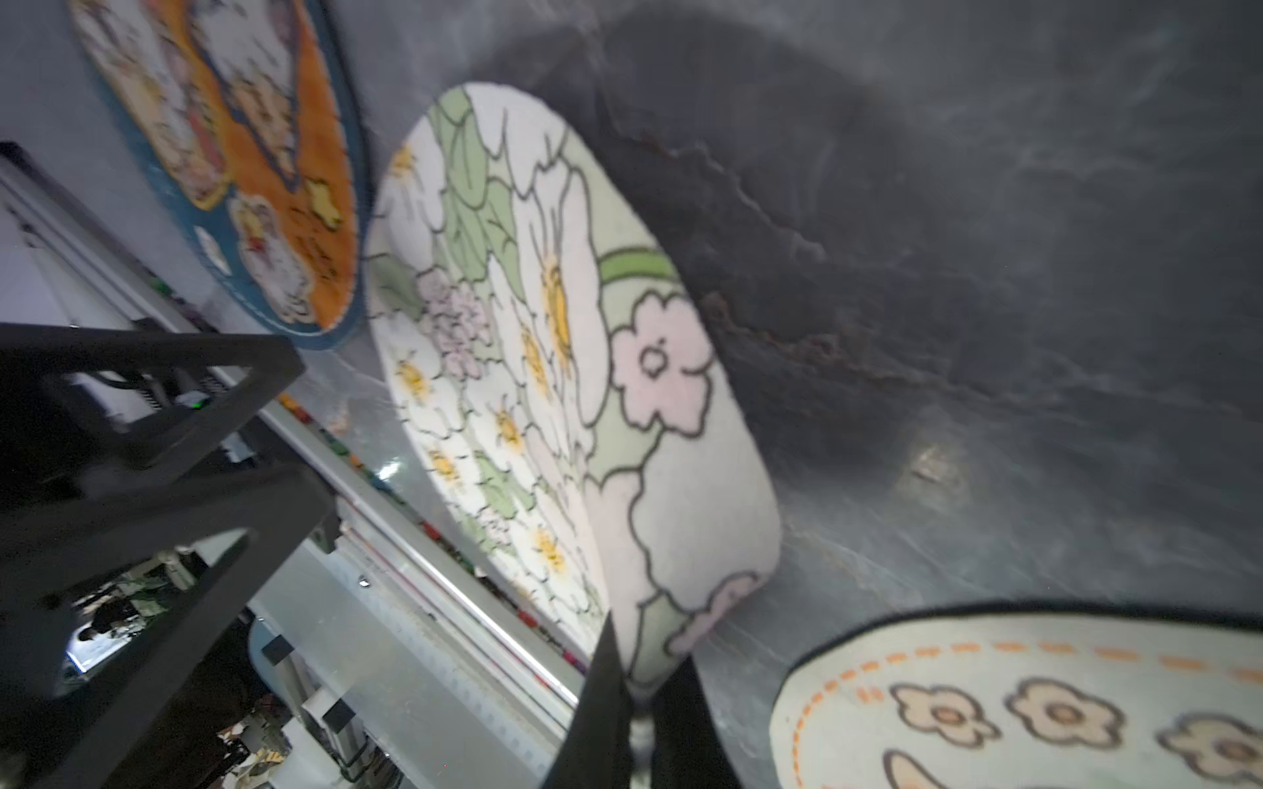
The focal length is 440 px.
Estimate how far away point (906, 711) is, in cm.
10.9
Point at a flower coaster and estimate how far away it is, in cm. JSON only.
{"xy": [572, 417], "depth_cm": 8.4}
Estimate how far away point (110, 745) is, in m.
0.09
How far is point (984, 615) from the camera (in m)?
0.09
